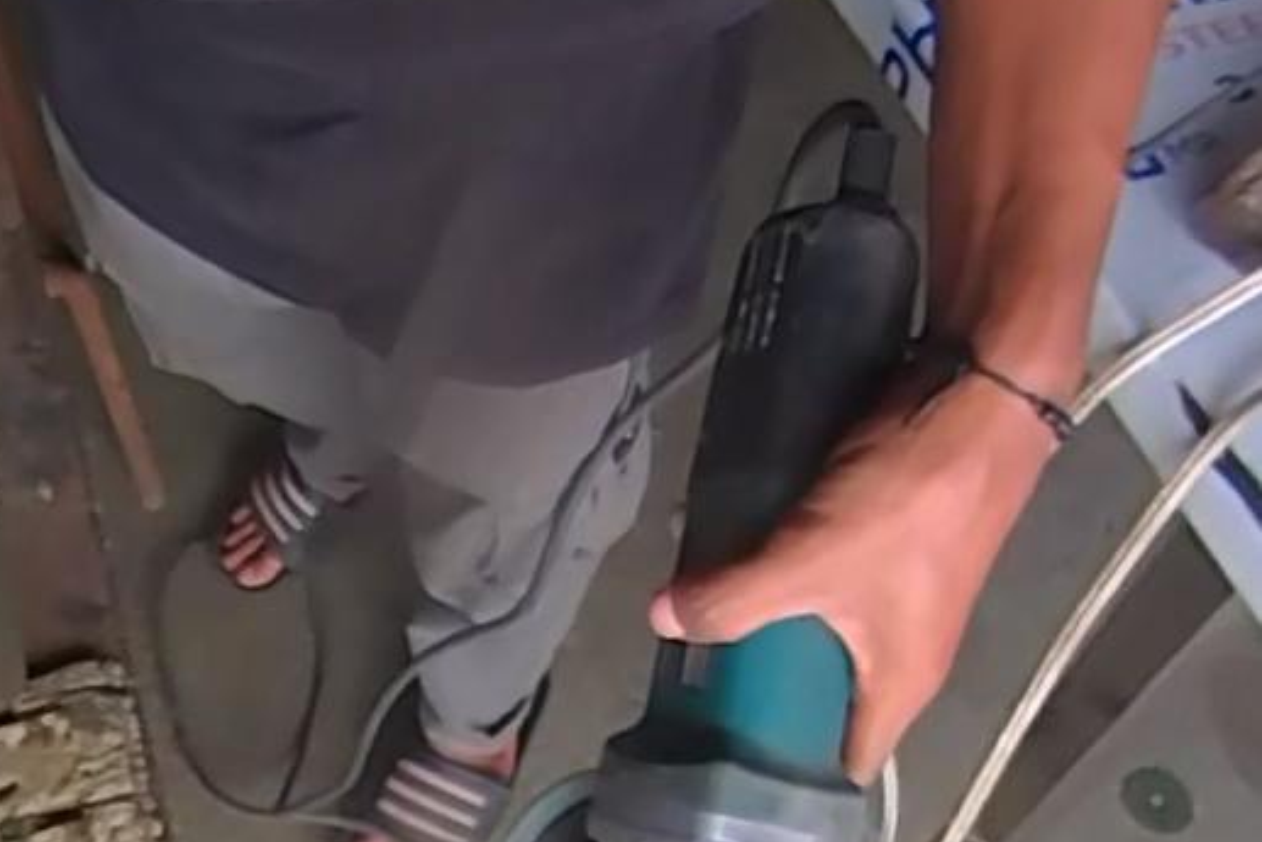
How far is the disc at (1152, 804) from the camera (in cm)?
136.1
